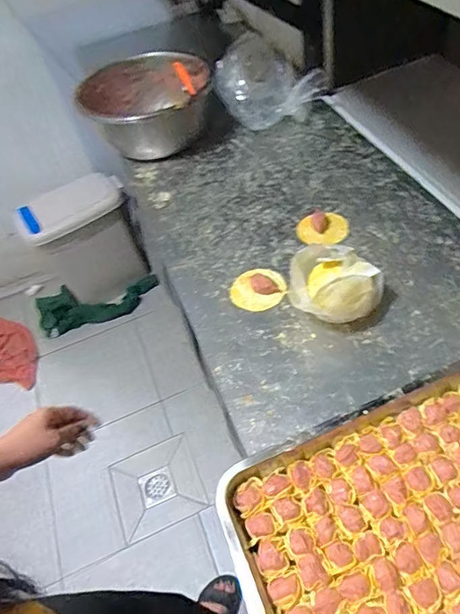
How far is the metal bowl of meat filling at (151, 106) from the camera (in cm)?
103.0
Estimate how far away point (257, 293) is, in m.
0.73
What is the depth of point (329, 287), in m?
0.62
